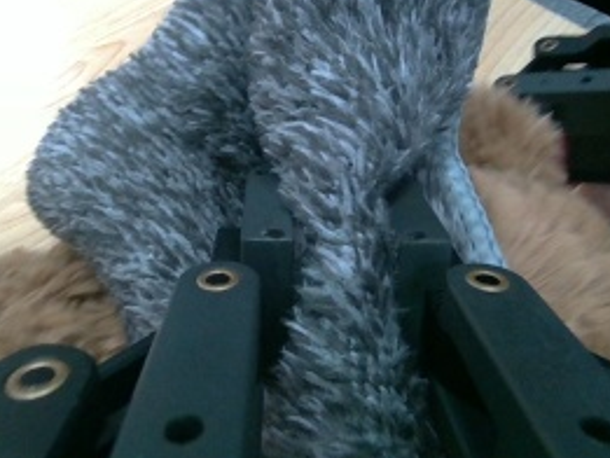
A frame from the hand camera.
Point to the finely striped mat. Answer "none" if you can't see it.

none

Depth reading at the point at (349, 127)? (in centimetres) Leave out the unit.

9.5

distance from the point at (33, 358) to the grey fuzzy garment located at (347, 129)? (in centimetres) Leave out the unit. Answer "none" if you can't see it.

6.3

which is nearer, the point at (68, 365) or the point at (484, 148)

point at (68, 365)

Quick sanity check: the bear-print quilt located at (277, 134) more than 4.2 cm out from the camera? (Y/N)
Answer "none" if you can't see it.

none

